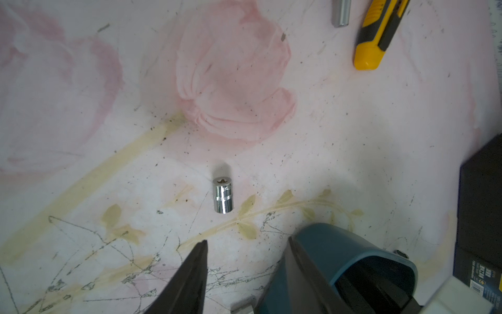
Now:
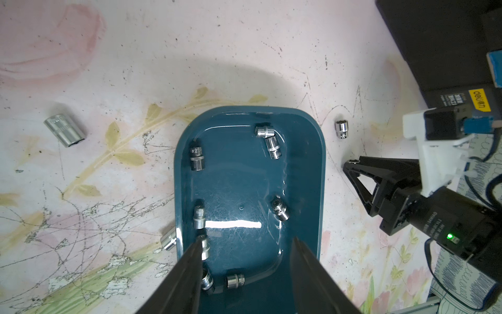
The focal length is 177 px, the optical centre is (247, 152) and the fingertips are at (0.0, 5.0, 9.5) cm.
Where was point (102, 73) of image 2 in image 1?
[270, 150]
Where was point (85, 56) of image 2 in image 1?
[267, 132]
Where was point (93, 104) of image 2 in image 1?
[249, 174]
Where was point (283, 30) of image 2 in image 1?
[399, 164]
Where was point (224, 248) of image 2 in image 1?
out of view
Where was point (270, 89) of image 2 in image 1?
[368, 207]
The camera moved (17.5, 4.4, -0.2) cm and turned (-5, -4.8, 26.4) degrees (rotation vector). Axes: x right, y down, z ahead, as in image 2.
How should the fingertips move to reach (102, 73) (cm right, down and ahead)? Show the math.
Same point in image 1: (270, 150)
Lens distortion: small
Without the rotation = (270, 150) rotated by (5, 4.8, -26.4) degrees = (278, 121)
Shift in x = 278 - 102 = 176 px
Pixels from centre = 278 - 247 = 31 px
Depth = (focal length * move right - pixels from centre * move ahead) / shift = (177 * 17.5 - 31 * (-0.2)) / 176 = (3097.5 - (-6.2)) / 176 = 3103.7 / 176 = 17.6 cm
Right of the camera ~ -14.5 cm
Down from the camera ~ -7.5 cm
Offset = (right, down, depth) - fingertips = (-14.5, -7.5, 17.6) - (0.0, 5.0, 9.5) = (-14.5, -12.5, 8.1) cm
Between the fingers? no
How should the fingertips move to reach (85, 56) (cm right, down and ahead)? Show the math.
Same point in image 1: (267, 132)
Lens distortion: small
Without the rotation = (267, 132) rotated by (5, 4.8, -26.4) degrees = (267, 106)
Shift in x = 267 - 85 = 182 px
Pixels from centre = 267 - 247 = 20 px
Depth = (focal length * move right - pixels from centre * move ahead) / shift = (177 * 17.5 - 20 * (-0.2)) / 182 = (3097.5 - (-4)) / 182 = 3101.5 / 182 = 17.0 cm
Right of the camera ~ -15.7 cm
Down from the camera ~ -8.7 cm
Offset = (right, down, depth) - fingertips = (-15.7, -8.7, 17.0) - (0.0, 5.0, 9.5) = (-15.7, -13.7, 7.5) cm
Between the fingers? no
